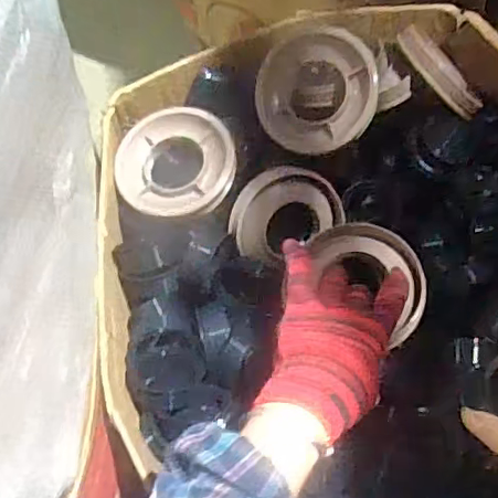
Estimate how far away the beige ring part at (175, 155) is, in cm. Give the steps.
Edges: (113, 161), (236, 161)
True span: about 12.9 cm
Apparent span = 236 - 113 = 123 px
Focal length: about 630 px
Depth = focal length * true span / apparent span = 630 * 12.9 / 123 = 66.1 cm
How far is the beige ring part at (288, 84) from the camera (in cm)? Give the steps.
Edges: (316, 26), (316, 155)
True span: about 13.1 cm
Apparent span = 155 - 26 = 129 px
Depth = focal length * true span / apparent span = 630 * 13.1 / 129 = 64.0 cm
